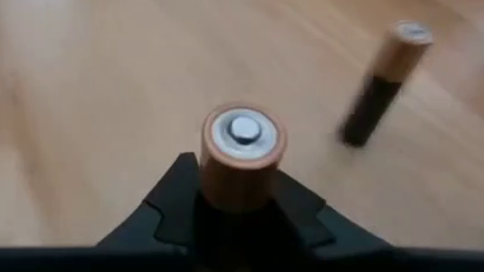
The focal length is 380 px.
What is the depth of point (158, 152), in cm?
11.7
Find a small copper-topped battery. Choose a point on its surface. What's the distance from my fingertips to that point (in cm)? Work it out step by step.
Where the fingertips would meet: pixel (223, 166), depth: about 10.9 cm
Small copper-topped battery: pixel (244, 136), depth: about 6.6 cm
Ahead = object depth - fingertip depth = 6.6 - 10.9 = -4.3 cm
Right of the fingertips: about -0.1 cm
Down from the fingertips: about -1.3 cm
Total distance = sqrt(ahead^2 + right^2 + down^2) = sqrt((-4.3)^2 + (-0.1)^2 + (-1.3)^2) = 4.5 cm
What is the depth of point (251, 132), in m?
0.07
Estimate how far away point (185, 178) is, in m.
0.09
